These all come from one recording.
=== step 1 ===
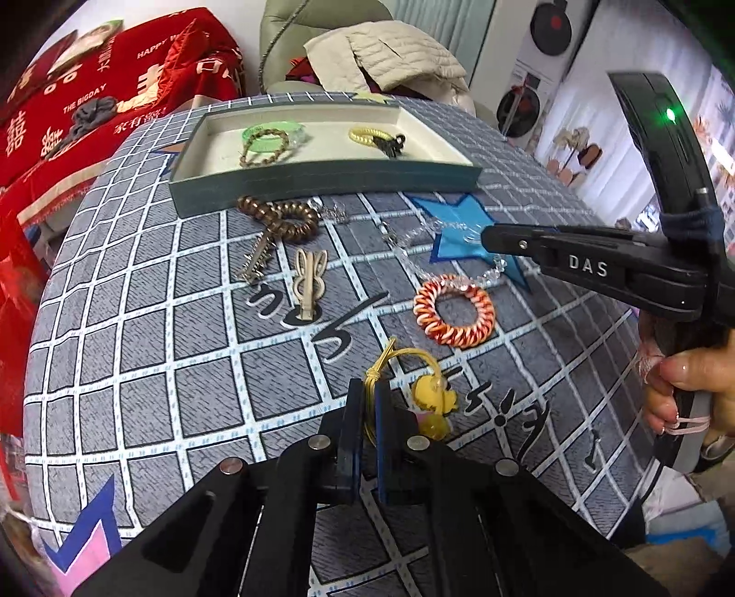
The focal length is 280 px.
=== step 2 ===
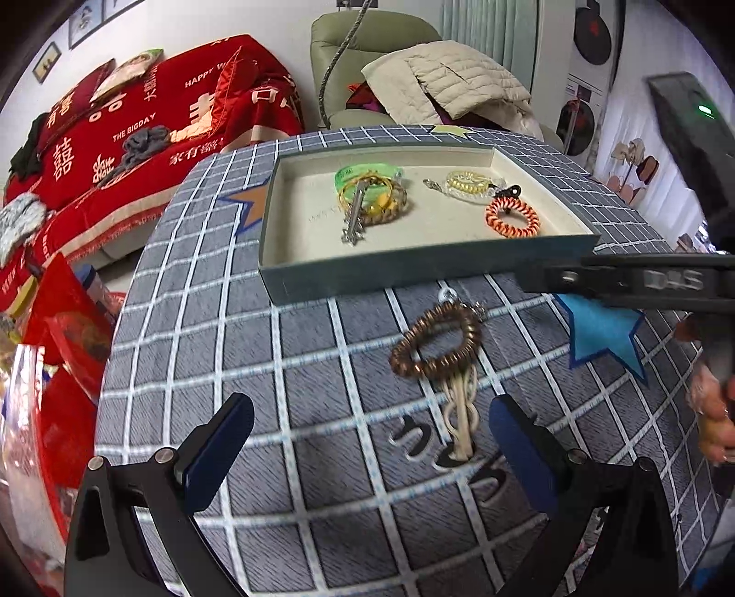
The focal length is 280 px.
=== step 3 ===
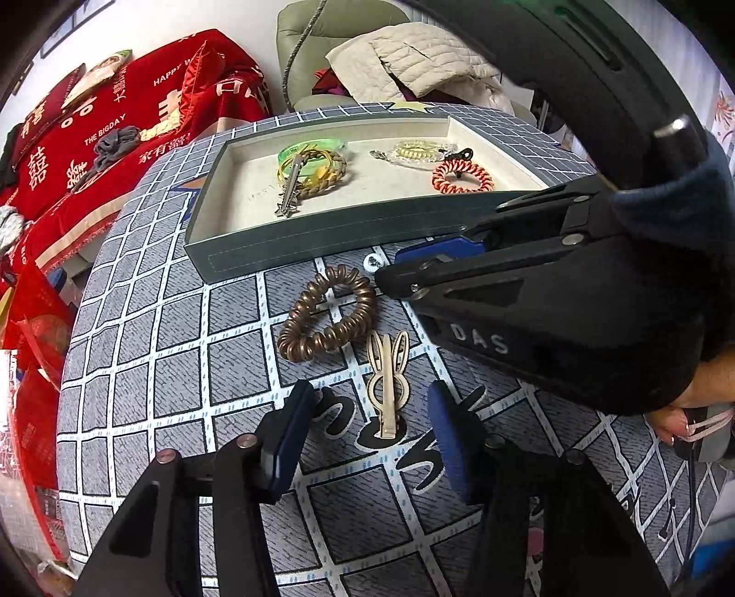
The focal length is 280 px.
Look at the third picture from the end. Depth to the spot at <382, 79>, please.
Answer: Roughly 57.4 centimeters.
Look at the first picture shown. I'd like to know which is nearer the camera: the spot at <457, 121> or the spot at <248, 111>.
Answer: The spot at <248, 111> is the nearer one.
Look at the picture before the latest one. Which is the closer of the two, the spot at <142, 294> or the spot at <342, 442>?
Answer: That would be the spot at <342, 442>.
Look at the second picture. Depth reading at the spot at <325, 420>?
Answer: It's 13.8 centimeters away.
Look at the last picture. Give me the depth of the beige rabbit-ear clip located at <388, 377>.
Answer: 13.1 centimeters or so.
